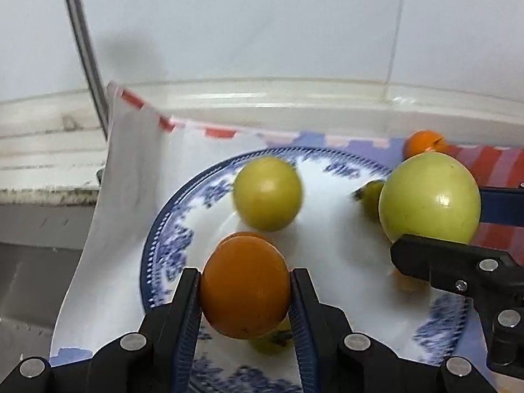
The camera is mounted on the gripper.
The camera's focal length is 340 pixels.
Is the orange fruit located at column 243, row 286 more than 40 mm in width? Reply YES or NO. Answer: NO
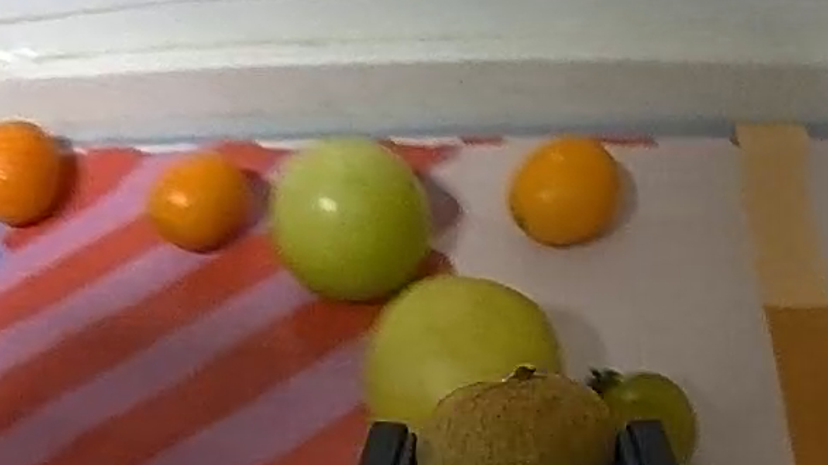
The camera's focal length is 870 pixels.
Is the orange located at column 569, row 181 more than 50 mm in width? Reply YES or NO. Answer: NO
